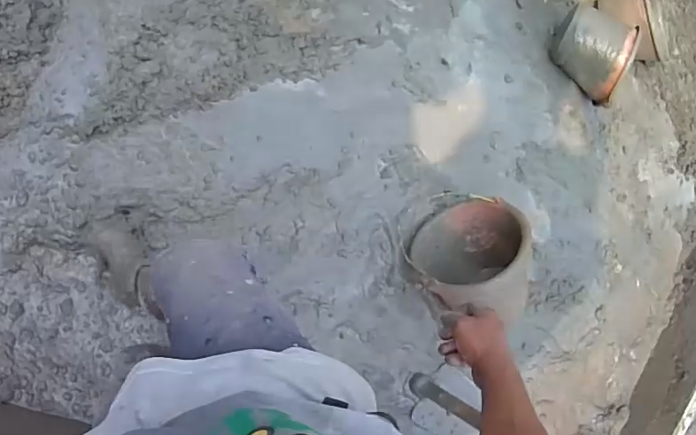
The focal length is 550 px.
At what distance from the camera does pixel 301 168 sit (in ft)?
4.004

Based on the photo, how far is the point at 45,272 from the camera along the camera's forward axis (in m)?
1.020

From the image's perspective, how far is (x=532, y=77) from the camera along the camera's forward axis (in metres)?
1.389

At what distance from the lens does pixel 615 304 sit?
4.711ft

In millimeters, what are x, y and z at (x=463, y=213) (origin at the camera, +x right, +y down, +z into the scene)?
(268, -12, 1246)

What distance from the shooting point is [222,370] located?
1.610 ft

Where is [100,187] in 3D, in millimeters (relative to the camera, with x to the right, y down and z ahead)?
(-510, -68, 1052)

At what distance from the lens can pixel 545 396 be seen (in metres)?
1.377

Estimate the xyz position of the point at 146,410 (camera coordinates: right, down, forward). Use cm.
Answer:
(-17.2, 17.2, 43.9)

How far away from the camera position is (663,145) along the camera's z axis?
155.8cm

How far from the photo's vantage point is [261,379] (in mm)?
482

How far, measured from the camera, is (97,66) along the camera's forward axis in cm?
102.0
